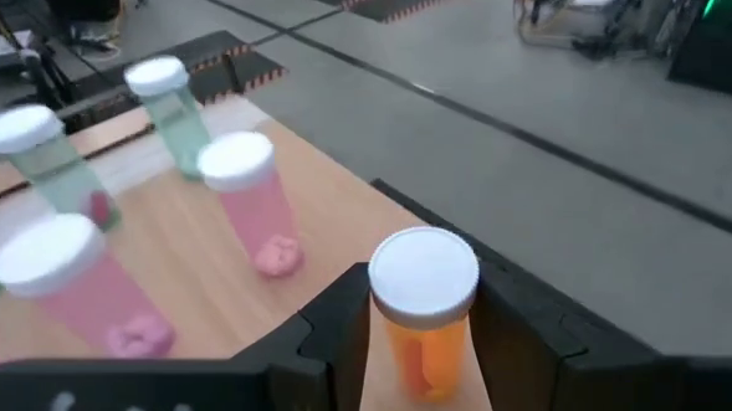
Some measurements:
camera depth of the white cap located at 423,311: 8.6 cm
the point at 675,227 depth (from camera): 136.1 cm
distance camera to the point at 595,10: 238.0 cm
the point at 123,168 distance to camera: 24.6 cm
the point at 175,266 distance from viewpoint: 19.0 cm
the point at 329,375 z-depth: 6.1 cm
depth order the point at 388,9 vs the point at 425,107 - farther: the point at 388,9
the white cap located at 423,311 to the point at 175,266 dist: 14.5 cm
